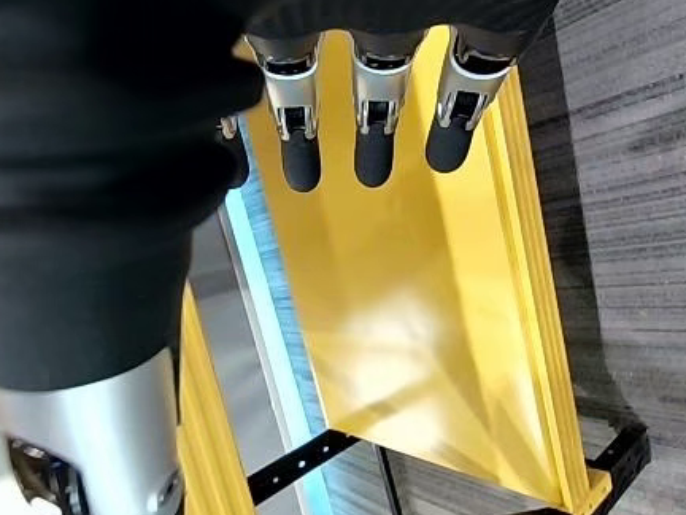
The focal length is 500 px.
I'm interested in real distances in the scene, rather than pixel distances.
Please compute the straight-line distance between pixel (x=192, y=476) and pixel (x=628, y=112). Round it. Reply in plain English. About 53cm.
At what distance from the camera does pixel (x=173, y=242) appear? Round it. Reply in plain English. Its depth is about 6cm.
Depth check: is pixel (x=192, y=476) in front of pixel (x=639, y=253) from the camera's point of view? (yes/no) yes
